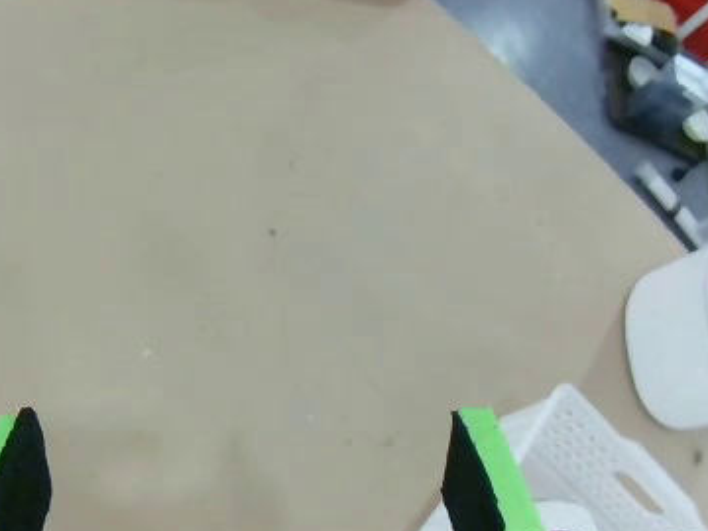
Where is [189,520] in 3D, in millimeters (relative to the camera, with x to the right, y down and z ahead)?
(-92, 149, 389)

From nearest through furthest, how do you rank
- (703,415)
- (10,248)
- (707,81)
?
(10,248)
(703,415)
(707,81)

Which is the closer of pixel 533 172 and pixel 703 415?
pixel 703 415

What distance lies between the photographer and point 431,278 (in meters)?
0.487

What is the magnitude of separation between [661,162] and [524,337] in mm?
1606

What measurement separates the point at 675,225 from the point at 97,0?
1.741m

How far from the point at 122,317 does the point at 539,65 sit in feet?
5.323

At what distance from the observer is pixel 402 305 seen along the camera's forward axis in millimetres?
474

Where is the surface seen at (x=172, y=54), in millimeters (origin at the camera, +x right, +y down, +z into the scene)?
(-124, -146, 466)

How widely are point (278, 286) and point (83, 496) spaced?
6.93 inches

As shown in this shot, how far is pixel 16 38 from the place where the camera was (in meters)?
0.429

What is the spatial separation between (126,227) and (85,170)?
4.6 centimetres

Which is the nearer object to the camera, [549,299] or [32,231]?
[32,231]

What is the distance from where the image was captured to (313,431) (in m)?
0.430

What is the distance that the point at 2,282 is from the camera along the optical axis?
1.268ft

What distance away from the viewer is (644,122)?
1846mm

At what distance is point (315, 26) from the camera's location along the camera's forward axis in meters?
0.513

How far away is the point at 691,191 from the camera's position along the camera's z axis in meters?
1.914

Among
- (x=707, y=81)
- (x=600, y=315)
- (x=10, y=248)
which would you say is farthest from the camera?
(x=707, y=81)

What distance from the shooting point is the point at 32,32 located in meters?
0.433

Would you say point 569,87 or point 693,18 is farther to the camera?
point 693,18

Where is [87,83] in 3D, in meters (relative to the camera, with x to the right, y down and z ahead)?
(-0.175, -0.121, 0.438)

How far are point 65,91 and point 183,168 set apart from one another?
0.096 meters
